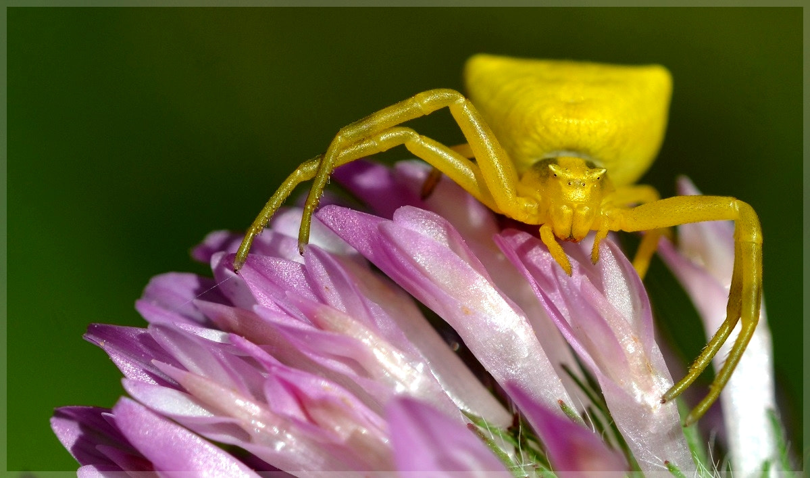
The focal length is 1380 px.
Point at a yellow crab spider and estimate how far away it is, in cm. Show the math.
Location: (557, 172)
Endpoints: (379, 111), (760, 241)
Size in the image = √((760 − 379)² + (241 − 111)²) = 403 px
Physical size ≈ 1.2 cm
Depth = focal length × physical size / size in the image = 1380 × 1.2 / 403 = 4.1 cm
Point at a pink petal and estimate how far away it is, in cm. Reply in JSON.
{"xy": [452, 291], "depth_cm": 3.8}
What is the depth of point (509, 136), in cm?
4.4
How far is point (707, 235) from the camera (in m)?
0.048
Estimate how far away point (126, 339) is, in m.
0.039
